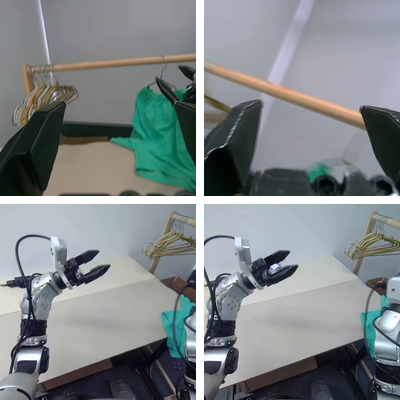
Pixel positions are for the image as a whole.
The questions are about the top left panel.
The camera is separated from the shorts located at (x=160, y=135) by 52.6 cm.
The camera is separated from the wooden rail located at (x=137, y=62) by 53.1 cm.
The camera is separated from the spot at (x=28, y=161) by 6.2 cm.
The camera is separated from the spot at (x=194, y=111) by 8.3 cm.
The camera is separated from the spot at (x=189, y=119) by 8.7 cm.
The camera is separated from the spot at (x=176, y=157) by 46.6 cm.
